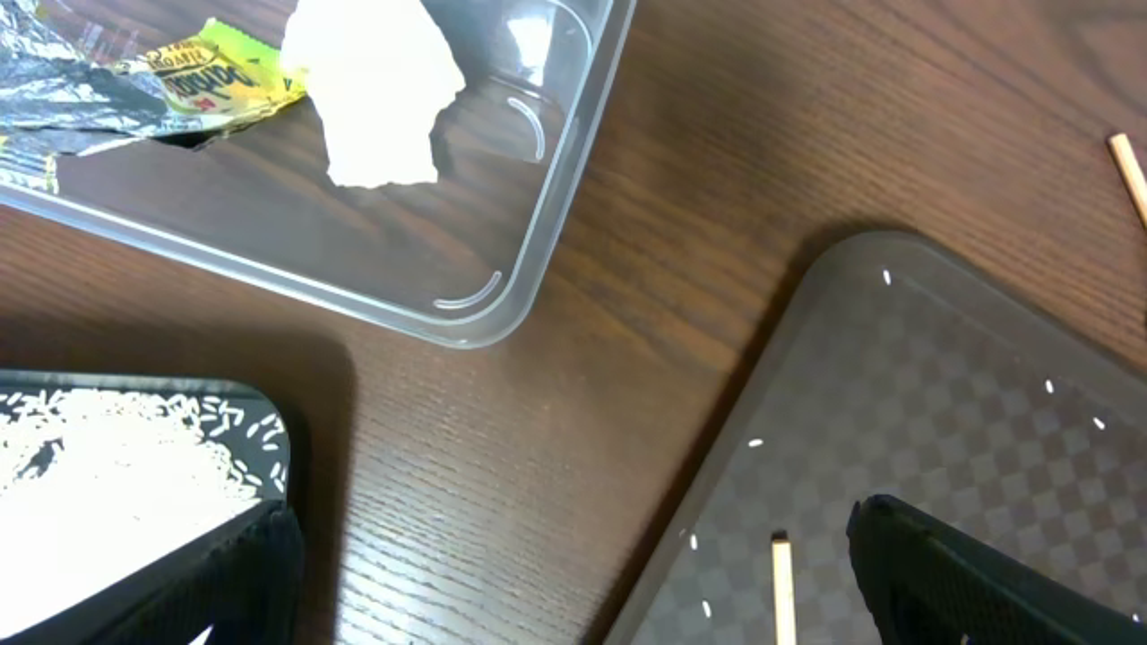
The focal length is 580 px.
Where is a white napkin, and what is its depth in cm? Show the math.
Pixel: (368, 47)
Edge pixels: (309, 94), (456, 94)
Size in the image = 456 - 309 = 147 px
Real size ~ 6.1 cm
Depth = focal length * real size / size in the image = 580 * 6.1 / 147 = 24.1 cm
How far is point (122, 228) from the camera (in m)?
0.243
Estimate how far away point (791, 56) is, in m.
0.282
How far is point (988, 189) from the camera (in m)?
0.286
